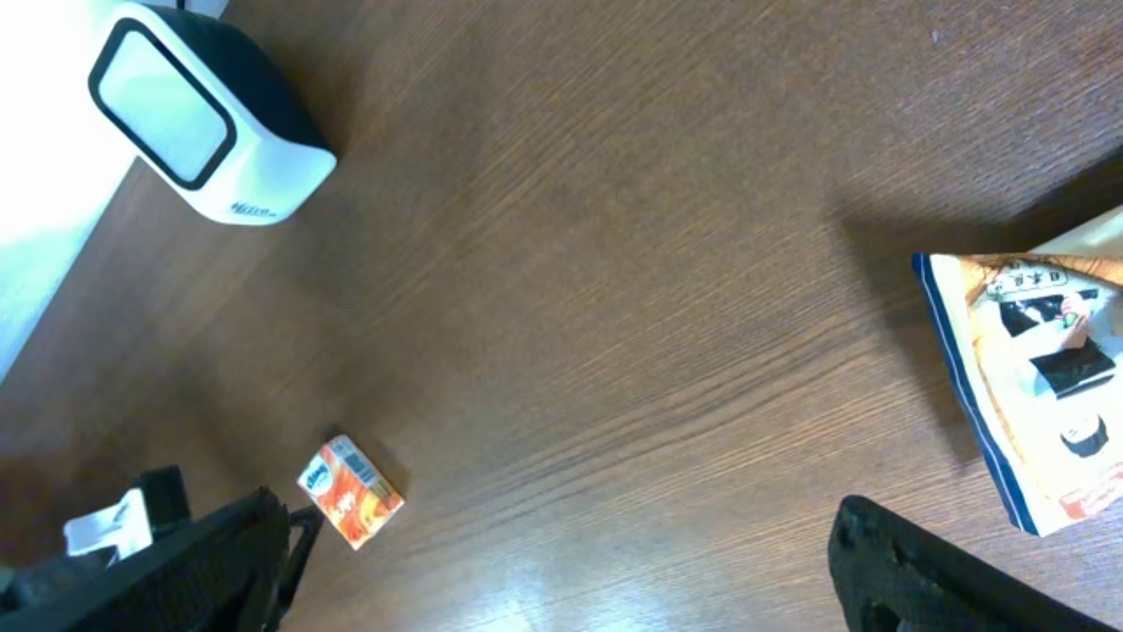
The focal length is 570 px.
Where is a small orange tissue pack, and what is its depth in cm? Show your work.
Position in the image: (348, 488)
Edges: (318, 453), (380, 526)
Size in the image = sqrt((380 - 318)^2 + (526 - 453)^2) = 96 px
Physical size: about 7.5 cm
Depth = focal length * physical size / size in the image = 570 * 7.5 / 96 = 44.5 cm
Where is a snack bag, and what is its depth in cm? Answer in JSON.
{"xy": [1027, 308], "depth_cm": 21.3}
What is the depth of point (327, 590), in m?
0.520
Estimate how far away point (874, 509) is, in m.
0.085
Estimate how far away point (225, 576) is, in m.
0.078
